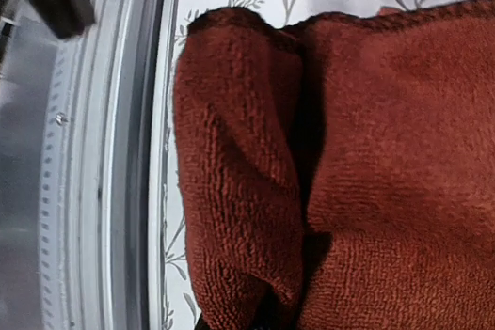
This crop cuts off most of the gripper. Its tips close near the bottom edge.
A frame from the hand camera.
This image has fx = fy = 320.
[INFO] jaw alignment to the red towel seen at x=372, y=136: 31 mm to the right, 62 mm up.
